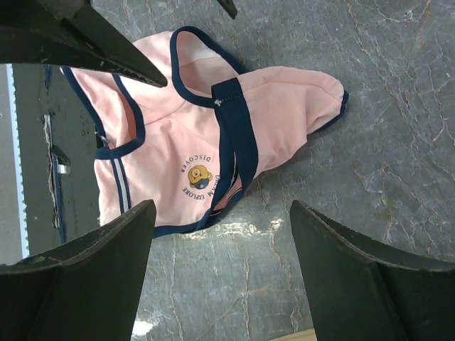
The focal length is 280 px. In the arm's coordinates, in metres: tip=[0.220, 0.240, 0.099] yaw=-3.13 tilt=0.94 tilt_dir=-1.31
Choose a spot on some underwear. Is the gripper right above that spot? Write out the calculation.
Underwear: pixel (277, 106)
Going straight down, the gripper lands at: (257, 199)
Offset right in the picture ≈ 0.025 m
Offset up in the picture ≈ 0.065 m
Picture right, in the arm's axes = (cos(yaw), sin(yaw)) = (cos(-3.13), sin(-3.13)) = (-1.000, -0.012)
Picture up, in the arm's axes = (-sin(yaw), cos(yaw)) = (0.012, -1.000)
Move = offset right × picture right + offset up × picture up = 0.025 × (-1.000, -0.012) + 0.065 × (0.012, -1.000) = (-0.024, -0.065) m
Target = tip + move = (0.220, 0.240) + (-0.024, -0.065) = (0.196, 0.175) m
Distance to move = √((-0.024)² + (-0.065)²) = 0.069 m
Lined up (within 0.02 m)? 0.069 ≥ 0.02, so no
